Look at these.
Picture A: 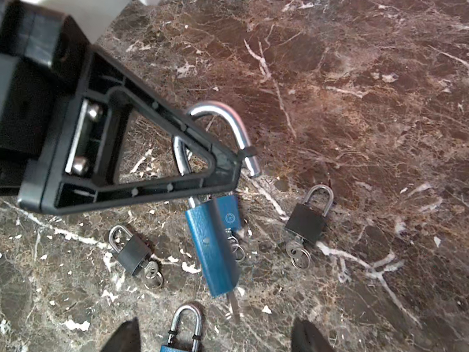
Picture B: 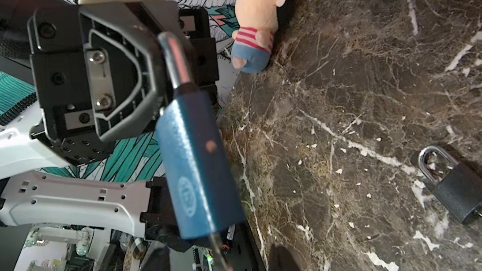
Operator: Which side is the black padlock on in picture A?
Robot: left
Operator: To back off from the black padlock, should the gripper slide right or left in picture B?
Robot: left
